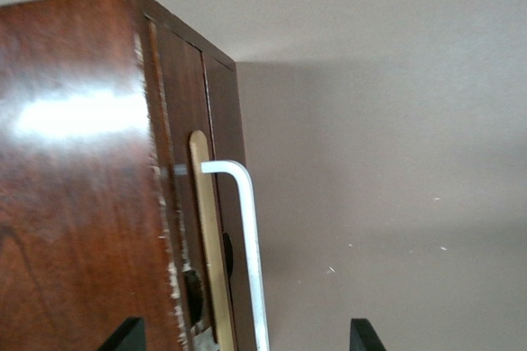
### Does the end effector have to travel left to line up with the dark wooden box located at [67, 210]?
Yes.

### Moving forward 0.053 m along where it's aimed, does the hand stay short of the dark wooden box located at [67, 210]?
No.

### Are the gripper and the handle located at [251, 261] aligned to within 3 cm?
Yes.

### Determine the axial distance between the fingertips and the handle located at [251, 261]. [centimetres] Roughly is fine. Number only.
8

